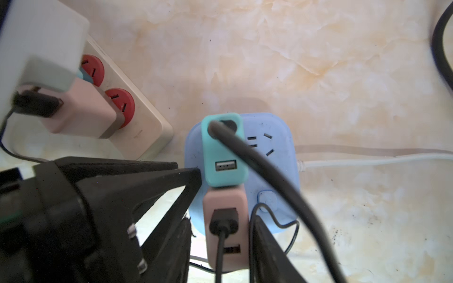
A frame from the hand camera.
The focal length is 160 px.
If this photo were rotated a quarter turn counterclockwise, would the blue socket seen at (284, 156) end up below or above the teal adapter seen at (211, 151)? Above
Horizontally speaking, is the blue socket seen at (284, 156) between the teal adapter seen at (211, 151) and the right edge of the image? Yes
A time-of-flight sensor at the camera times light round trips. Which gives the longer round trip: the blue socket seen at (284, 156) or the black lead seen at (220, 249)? The blue socket
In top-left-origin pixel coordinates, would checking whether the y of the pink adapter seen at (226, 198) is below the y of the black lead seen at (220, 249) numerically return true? Yes
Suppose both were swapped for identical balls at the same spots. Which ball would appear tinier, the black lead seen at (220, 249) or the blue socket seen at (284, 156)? The blue socket
